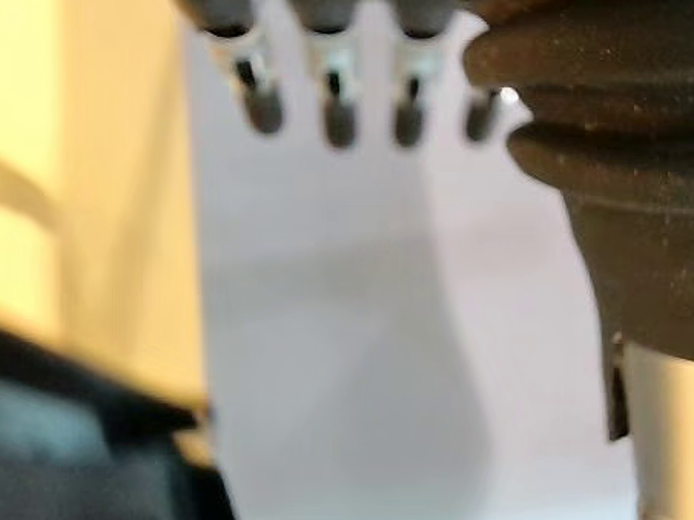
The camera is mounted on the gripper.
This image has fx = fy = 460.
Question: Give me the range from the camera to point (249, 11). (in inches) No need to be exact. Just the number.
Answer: 4

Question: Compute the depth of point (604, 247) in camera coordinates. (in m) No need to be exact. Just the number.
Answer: 0.07

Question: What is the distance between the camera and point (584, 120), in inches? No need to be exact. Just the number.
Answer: 3

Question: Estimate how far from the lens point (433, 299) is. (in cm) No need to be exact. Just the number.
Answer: 66

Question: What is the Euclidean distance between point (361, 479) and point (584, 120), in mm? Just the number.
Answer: 625

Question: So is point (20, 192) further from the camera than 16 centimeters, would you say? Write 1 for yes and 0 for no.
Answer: 1

